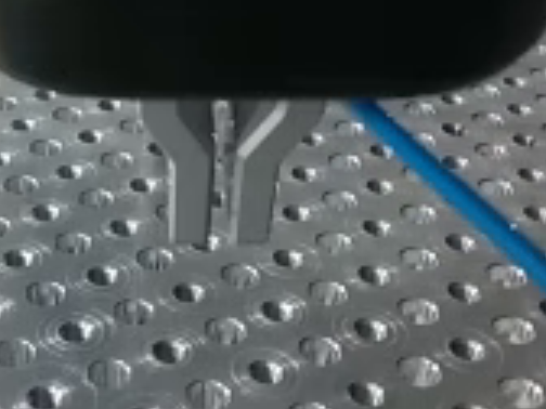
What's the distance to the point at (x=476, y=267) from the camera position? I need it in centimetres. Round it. 24 cm
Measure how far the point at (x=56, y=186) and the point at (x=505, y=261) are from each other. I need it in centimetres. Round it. 11 cm
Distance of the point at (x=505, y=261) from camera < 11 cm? No
